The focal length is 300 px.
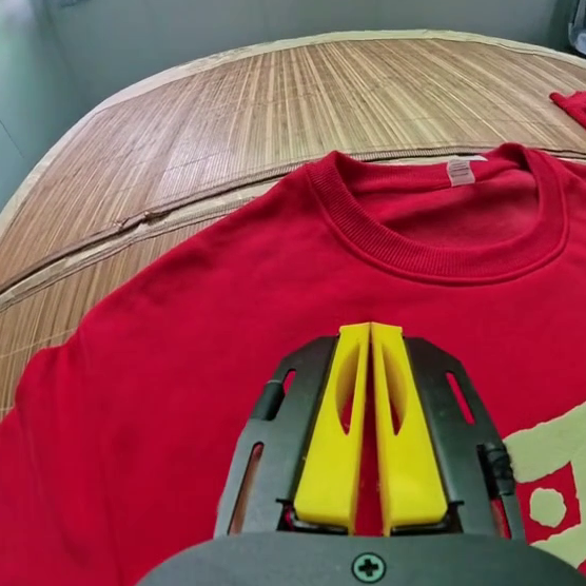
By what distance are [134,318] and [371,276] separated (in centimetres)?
15.4

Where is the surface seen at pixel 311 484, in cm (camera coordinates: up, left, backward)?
(-4.5, -0.2, -6.2)

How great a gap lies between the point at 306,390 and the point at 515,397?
10.4 centimetres

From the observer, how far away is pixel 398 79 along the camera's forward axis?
1.208 feet

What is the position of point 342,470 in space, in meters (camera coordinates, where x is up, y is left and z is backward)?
(-0.043, -0.010, -0.064)

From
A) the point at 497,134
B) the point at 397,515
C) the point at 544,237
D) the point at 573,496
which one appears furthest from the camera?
the point at 497,134

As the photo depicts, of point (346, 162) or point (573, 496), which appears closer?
point (573, 496)

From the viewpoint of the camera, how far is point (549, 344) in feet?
0.38

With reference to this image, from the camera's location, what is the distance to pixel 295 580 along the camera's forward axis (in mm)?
38

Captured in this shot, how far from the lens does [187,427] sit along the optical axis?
141mm

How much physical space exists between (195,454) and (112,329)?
109 mm

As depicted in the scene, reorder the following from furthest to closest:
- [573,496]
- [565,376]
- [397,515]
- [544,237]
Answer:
[544,237], [565,376], [573,496], [397,515]

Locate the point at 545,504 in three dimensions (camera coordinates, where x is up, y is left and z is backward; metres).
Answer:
(-0.093, -0.108, -0.076)

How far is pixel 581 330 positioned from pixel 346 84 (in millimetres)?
423

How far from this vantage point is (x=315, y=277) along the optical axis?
171mm

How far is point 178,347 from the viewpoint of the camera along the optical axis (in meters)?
0.17

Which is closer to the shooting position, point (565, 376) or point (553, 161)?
point (565, 376)

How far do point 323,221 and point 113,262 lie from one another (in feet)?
0.62

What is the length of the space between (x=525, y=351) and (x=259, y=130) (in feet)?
1.10

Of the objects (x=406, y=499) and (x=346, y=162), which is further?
(x=346, y=162)

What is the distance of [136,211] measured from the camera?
284mm

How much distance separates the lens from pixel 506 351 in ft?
0.40

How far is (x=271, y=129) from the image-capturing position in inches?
12.47
